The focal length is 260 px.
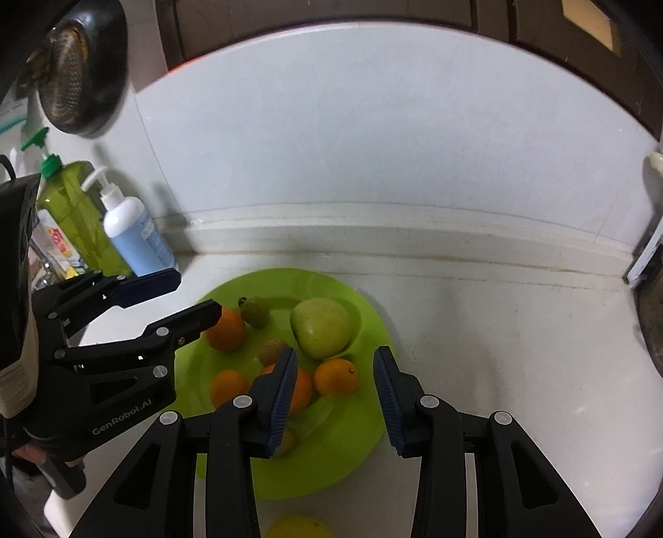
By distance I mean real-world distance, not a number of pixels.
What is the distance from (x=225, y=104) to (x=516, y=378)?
380 mm

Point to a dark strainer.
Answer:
(79, 70)

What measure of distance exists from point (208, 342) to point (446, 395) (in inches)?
8.50

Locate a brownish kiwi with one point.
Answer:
[272, 351]

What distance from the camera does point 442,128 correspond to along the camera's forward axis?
0.599ft

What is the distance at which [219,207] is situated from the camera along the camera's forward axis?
28.9cm

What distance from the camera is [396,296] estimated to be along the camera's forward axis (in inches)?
10.10

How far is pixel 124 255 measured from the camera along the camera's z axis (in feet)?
0.771

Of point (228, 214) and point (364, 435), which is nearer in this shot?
point (364, 435)

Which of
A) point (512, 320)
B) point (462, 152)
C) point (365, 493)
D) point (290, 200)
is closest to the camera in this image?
point (365, 493)

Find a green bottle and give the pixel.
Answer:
[73,211]

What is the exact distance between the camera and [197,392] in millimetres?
198

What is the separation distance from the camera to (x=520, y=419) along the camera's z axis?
0.157 metres

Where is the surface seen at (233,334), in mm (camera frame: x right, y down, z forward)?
(-90, 44, 212)

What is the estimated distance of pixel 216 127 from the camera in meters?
0.205

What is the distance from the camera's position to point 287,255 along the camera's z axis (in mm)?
312

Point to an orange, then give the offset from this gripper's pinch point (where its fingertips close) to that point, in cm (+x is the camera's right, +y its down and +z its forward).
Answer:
(336,378), offset (0.0, 3.0, 4.5)

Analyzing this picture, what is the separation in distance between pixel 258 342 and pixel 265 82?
0.243 meters

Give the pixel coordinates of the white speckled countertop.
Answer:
[477,331]

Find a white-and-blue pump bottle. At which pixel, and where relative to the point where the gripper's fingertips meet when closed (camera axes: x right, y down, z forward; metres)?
[133, 236], offset (-0.232, -0.092, 0.093)

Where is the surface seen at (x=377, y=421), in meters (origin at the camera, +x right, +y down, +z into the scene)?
(0.031, 0.099, 0.164)

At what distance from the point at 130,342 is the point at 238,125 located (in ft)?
0.710

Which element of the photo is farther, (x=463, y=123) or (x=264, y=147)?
(x=264, y=147)
